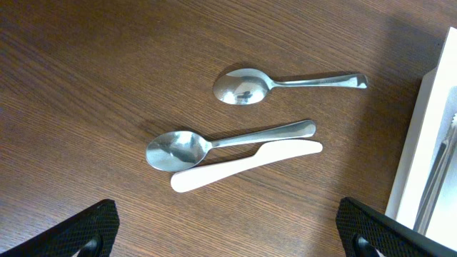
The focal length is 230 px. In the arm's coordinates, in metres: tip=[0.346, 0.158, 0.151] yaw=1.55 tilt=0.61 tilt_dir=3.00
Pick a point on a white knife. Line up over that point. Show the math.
White knife: at (194, 178)
Where the gripper would land: (216, 181)
Gap right in the image ≈ -0.023 m
Gap up in the image ≈ 0.004 m
Image right, in the arm's axes = (cos(yaw), sin(yaw)) = (cos(1.55), sin(1.55)) = (0.021, 1.000)
Image up, in the arm's axes = (-sin(yaw), cos(yaw)) = (-1.000, 0.021)
Move = gap right · image right + gap up · image up = -0.023 · (0.021, 1.000) + 0.004 · (-1.000, 0.021) = (-0.004, -0.023) m
New position = tip + move = (0.346, 0.158) + (-0.004, -0.023) = (0.342, 0.135) m
Distance to move = √((-0.004)² + (-0.023)²) = 0.023 m
Already lined up (within 0.02 m)? 0.023 ≥ 0.02, so no
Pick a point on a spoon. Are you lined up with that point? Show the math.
Spoon: at (241, 88)
Where the gripper would land: (216, 181)
Gap right in the image ≈ 0.027 m
Gap up in the image ≈ 0.105 m
Image right, in the arm's axes = (cos(yaw), sin(yaw)) = (cos(1.55), sin(1.55)) = (0.021, 1.000)
Image up, in the arm's axes = (-sin(yaw), cos(yaw)) = (-1.000, 0.021)
Move = gap right · image right + gap up · image up = 0.027 · (0.021, 1.000) + 0.105 · (-1.000, 0.021) = (-0.104, 0.029) m
New position = tip + move = (0.346, 0.158) + (-0.104, 0.029) = (0.242, 0.187) m
Distance to move = √((-0.104)² + 0.029²) = 0.108 m
Lined up (within 0.02 m)? 0.108 ≥ 0.02, so no
